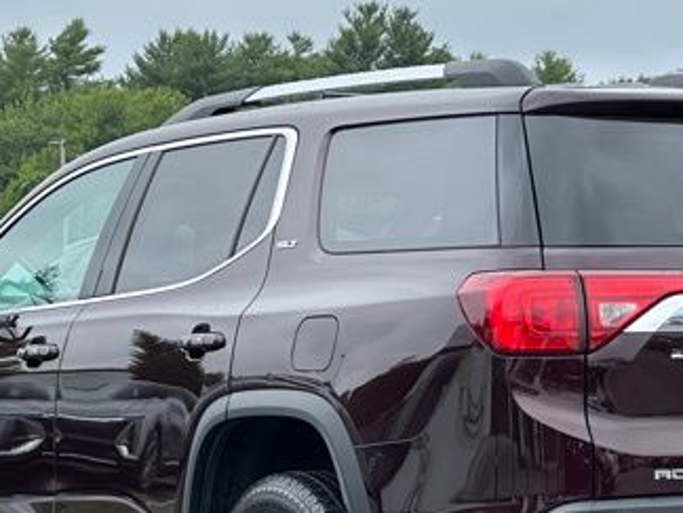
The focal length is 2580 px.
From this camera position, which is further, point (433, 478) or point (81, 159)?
point (81, 159)

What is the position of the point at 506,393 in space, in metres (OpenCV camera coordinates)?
(0.39, 0.33, 6.13)

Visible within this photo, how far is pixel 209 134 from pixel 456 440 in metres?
1.77

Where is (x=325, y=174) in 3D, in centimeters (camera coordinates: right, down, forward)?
(-4, -22, 704)

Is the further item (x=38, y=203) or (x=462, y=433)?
(x=38, y=203)

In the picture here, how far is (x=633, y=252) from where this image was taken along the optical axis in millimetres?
6272

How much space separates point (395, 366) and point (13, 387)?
2008 millimetres

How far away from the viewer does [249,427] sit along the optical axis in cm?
703

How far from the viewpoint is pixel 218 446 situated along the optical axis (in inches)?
279

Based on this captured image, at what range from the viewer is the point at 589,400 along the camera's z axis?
20.1 feet

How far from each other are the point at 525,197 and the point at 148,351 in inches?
58.9

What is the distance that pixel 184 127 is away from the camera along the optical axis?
7.80m

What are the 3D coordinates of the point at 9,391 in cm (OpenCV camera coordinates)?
(-103, 42, 804)

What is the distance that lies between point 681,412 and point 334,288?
104cm

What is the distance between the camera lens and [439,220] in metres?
6.54

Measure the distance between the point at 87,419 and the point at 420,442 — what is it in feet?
5.30

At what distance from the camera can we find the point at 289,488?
6723mm

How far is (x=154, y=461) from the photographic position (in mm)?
7277

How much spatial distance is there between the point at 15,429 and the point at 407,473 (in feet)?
6.72

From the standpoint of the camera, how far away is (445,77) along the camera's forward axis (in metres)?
6.90
